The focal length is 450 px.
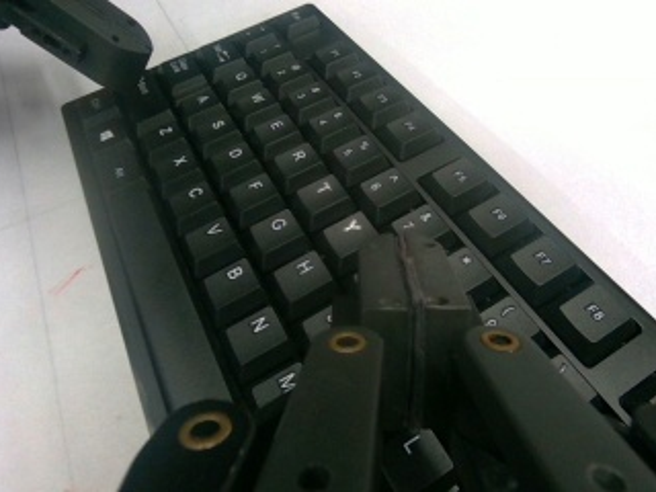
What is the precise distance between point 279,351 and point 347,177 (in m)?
0.063

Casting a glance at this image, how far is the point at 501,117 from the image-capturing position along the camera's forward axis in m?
0.187

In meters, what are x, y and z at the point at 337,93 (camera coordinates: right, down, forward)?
(0.004, -0.062, 0.182)

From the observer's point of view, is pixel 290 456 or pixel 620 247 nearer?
pixel 290 456

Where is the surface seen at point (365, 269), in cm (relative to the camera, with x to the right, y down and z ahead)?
(0.8, 0.5, 8.9)

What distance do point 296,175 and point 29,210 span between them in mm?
116

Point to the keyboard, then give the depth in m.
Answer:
(261, 195), 0.150 m

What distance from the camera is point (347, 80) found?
17.7cm

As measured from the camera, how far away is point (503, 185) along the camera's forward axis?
0.460 ft

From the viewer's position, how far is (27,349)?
0.153 meters

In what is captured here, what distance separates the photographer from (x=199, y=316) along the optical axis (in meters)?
0.131

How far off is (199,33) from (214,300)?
18.2cm

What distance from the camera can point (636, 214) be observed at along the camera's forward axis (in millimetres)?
153

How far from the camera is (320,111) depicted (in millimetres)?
172

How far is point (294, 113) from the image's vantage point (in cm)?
17.5

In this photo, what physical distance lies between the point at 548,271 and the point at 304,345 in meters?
0.070

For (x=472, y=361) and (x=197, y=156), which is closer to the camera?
(x=472, y=361)

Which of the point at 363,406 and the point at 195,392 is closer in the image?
the point at 363,406
